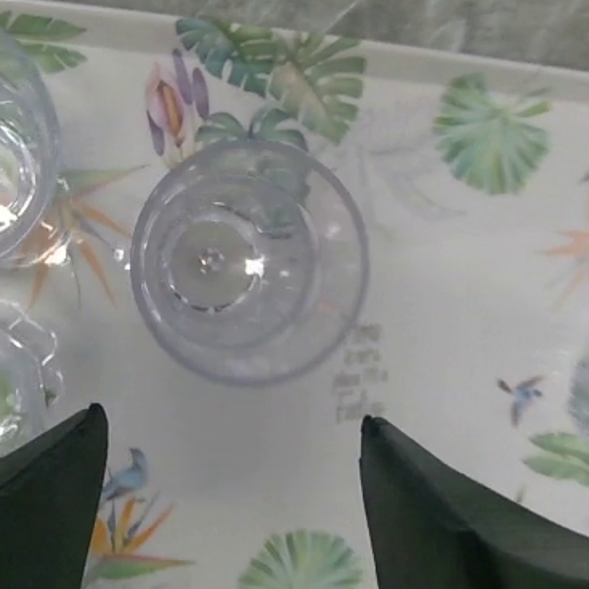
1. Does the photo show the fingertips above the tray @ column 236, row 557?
Yes.
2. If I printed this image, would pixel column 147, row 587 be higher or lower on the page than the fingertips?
Pixel column 147, row 587 is lower in the image.
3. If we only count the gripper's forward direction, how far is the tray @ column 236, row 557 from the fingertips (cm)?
4.5 centimeters along the approach axis.
